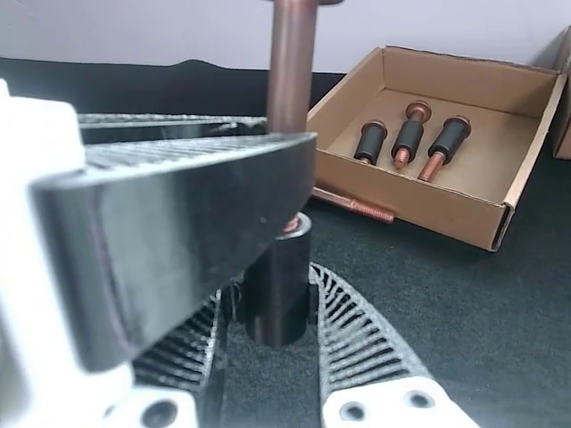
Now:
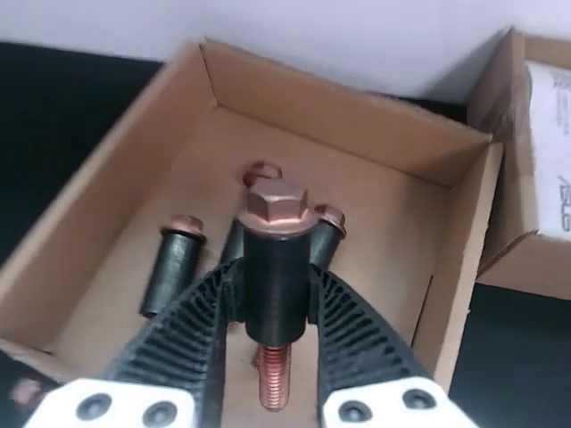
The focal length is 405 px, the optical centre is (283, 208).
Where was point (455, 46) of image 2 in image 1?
[535, 39]
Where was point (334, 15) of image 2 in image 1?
[456, 26]
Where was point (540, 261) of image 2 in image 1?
out of view
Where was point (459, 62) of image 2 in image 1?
[540, 50]
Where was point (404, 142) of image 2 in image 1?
[504, 89]
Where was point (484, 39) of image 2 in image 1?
[554, 32]
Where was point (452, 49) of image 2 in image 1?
[534, 41]
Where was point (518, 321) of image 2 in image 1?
out of view
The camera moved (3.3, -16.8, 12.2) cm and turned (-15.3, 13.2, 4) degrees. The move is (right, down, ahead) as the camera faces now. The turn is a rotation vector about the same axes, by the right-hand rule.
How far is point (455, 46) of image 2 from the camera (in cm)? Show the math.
Same point in image 1: (535, 39)
Lens distortion: small
With the camera's turn undone = (535, 39) rotated by (15.3, -13.2, -4) degrees = (432, -94)
Disparity in y = -94 - 46 = -140 px
Pixels from centre = -94 - 208 = -302 px
Depth = (focal length * move down - pixels from centre * move ahead) / disparity = (405 * (-16.8) - (-302) * 12.2) / (-140) = (-6804 - (-3684.4)) / (-140) = -3119.6 / (-140) = 22.3 cm
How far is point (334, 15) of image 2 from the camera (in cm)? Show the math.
Same point in image 1: (456, 26)
Lens distortion: small
With the camera's turn undone = (456, 26) rotated by (15.3, -13.2, -4) degrees = (356, -116)
Disparity in y = -116 - 15 = -131 px
Pixels from centre = -116 - 208 = -324 px
Depth = (focal length * move down - pixels from centre * move ahead) / disparity = (405 * (-16.8) - (-324) * 12.2) / (-131) = (-6804 - (-3952.8)) / (-131) = -2851.2 / (-131) = 21.8 cm
